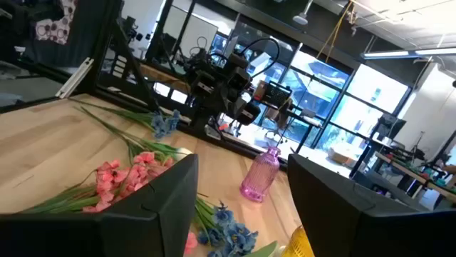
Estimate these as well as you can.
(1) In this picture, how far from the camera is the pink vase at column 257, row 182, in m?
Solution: About 0.521 m
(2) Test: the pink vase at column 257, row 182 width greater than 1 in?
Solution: Yes
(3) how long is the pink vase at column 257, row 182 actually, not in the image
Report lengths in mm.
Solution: About 131 mm
